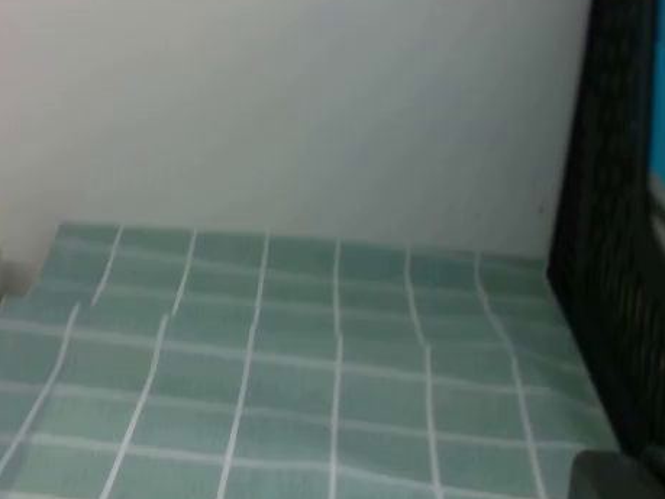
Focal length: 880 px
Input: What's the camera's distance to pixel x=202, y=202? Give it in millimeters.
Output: Around 634 millimeters.
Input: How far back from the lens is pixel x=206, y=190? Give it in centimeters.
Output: I'd estimate 63.0 centimeters.
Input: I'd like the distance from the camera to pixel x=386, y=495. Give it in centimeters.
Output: It's about 40.3 centimeters away.
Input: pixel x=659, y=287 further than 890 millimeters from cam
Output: No.
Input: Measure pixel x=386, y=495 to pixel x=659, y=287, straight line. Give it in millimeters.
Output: 167 millimeters or so.
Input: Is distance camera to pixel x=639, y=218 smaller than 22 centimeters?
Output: No.
